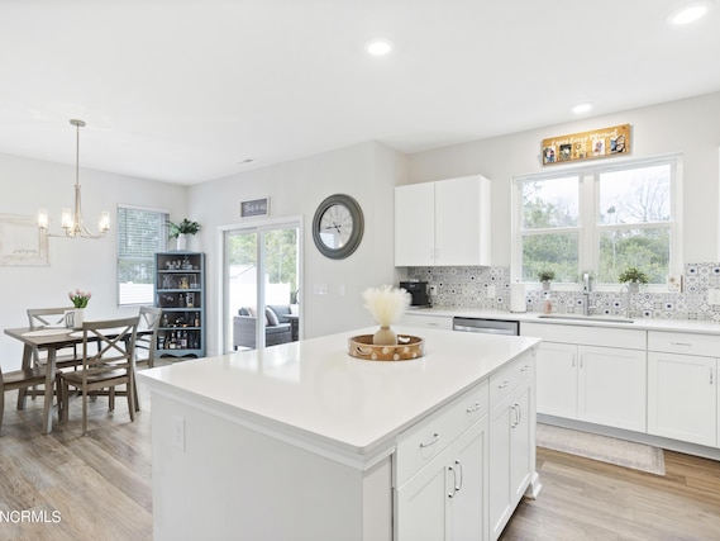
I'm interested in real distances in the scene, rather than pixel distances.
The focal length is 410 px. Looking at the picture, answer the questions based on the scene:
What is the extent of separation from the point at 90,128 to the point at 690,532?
538 centimetres

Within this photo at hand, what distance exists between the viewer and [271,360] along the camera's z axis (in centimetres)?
187

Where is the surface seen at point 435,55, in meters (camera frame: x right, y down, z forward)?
(0.49, -1.40, 2.68)

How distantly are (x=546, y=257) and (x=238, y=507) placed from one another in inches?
146

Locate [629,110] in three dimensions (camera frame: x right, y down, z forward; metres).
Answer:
(2.35, -1.39, 3.62)

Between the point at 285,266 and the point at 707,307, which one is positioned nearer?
the point at 707,307

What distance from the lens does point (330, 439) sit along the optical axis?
1.01 m

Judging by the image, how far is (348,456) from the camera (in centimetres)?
101

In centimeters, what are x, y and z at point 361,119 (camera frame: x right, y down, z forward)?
(1, -139, 378)

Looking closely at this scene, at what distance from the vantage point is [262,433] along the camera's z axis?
3.95 ft

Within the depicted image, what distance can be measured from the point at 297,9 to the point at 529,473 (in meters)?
2.87

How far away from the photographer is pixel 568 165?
3.90m

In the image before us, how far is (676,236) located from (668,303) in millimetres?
571

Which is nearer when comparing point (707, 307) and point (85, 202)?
point (707, 307)

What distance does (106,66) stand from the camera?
108 inches

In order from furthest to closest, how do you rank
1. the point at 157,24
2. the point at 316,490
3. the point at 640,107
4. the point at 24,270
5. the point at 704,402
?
the point at 24,270
the point at 640,107
the point at 704,402
the point at 157,24
the point at 316,490

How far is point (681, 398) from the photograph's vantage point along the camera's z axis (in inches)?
116

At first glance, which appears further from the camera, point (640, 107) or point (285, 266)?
point (285, 266)

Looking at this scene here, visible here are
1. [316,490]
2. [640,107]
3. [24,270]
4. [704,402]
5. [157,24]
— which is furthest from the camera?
[24,270]

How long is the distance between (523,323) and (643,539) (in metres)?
1.73

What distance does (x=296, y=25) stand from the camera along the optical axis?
92.2 inches

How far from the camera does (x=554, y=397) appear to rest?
344 centimetres

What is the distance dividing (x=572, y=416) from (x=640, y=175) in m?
2.19
